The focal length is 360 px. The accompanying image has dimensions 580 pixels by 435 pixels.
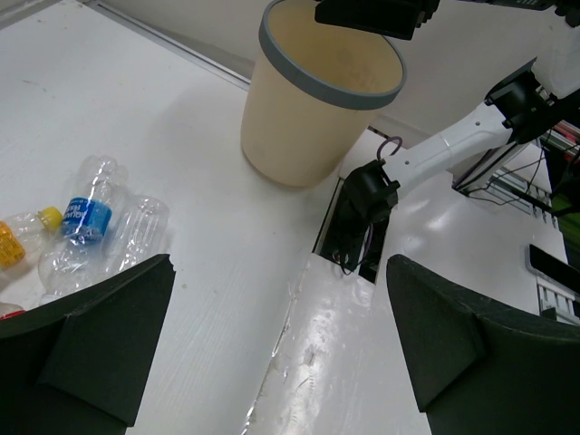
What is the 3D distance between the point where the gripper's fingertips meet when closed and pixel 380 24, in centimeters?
29.7

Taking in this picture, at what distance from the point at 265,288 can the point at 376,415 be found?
24.4cm

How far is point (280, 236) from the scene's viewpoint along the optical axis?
0.620m

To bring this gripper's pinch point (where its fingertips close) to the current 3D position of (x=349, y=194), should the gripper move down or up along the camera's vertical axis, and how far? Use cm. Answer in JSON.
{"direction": "up", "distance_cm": 6.3}

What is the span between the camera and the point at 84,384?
8.8 cm

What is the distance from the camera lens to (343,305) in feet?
1.920

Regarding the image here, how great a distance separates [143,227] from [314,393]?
35.4cm

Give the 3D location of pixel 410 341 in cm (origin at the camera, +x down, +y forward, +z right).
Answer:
(4.1, 12.1, 4.0)

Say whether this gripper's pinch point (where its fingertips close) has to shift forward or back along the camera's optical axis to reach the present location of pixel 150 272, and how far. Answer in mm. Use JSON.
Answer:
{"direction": "back", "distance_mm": 21}

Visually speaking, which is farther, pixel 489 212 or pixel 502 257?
pixel 489 212

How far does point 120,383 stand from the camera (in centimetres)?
10.6

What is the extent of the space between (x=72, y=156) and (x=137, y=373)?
0.575 metres

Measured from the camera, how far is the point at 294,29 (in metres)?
0.595

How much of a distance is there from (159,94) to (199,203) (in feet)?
0.891

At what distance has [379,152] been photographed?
792 mm

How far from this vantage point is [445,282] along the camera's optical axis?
106mm

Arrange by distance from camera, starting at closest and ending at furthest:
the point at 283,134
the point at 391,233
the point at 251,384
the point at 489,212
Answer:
the point at 251,384 → the point at 283,134 → the point at 391,233 → the point at 489,212

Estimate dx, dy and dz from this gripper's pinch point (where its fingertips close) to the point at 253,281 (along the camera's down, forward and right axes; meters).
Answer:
(0.076, 0.410, -0.056)

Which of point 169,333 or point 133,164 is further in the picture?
point 133,164

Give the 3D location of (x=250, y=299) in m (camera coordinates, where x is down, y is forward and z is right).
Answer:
(0.118, 0.542, -0.064)

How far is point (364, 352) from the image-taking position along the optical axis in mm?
552

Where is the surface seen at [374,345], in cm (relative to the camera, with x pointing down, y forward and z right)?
(19.6, 56.3, 13.1)

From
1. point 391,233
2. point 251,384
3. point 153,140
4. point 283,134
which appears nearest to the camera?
point 251,384

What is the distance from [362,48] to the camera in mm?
606

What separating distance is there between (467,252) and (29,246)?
77.0 cm

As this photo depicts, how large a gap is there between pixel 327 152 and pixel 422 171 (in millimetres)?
161

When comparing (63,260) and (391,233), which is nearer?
(63,260)
